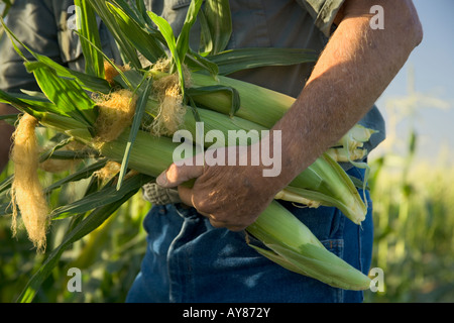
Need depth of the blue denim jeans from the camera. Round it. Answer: It's 1.23 m away.
